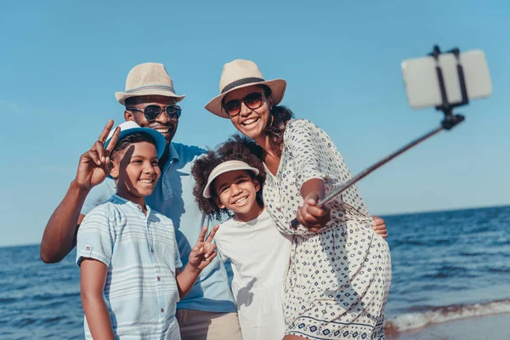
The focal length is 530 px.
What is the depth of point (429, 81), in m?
1.883
